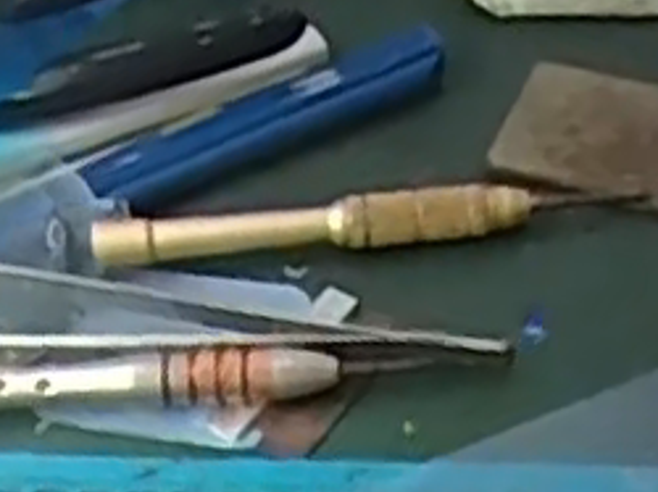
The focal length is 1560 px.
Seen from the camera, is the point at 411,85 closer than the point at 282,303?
No

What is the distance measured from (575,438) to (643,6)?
126 millimetres

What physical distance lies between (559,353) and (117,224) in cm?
8.7

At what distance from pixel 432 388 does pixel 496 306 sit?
2.8 centimetres

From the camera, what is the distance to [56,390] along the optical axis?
10.96 inches

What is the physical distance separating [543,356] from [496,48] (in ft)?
0.298

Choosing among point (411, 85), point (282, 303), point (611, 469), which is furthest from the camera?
point (411, 85)

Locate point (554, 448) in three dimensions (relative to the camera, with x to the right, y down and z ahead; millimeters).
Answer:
(38, 34, 269)

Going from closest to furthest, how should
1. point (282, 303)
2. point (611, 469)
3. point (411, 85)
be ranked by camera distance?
point (611, 469) → point (282, 303) → point (411, 85)

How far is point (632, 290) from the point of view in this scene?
30.2 cm

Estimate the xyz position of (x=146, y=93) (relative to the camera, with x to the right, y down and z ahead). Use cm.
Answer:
(-3.8, -3.2, 32.6)

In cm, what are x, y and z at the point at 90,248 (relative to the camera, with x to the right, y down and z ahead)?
(-4.5, 0.1, 29.7)

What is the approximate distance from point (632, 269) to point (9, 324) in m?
0.120

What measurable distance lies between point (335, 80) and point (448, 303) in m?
0.061

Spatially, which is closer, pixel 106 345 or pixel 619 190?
pixel 106 345

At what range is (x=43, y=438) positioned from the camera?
10.98 inches

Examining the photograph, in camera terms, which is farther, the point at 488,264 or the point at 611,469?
the point at 488,264

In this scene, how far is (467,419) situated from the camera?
0.925 ft

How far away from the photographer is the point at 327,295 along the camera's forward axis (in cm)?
30.1

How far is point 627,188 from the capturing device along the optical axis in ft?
1.036

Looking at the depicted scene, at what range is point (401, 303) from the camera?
0.990 ft

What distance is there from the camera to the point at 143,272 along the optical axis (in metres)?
0.303

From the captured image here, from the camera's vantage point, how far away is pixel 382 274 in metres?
0.304
